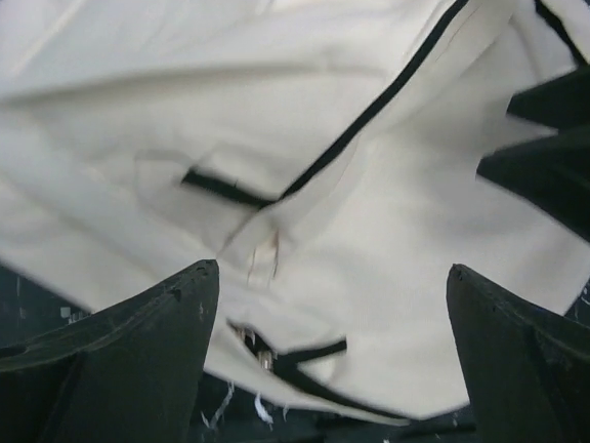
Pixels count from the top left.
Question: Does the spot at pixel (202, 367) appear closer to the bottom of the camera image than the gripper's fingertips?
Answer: Yes.

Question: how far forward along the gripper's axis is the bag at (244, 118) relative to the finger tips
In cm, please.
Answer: About 8 centimeters, forward only.

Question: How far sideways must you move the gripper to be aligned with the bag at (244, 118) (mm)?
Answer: About 41 millimeters left.

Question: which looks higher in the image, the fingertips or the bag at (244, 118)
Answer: The bag at (244, 118) is higher in the image.

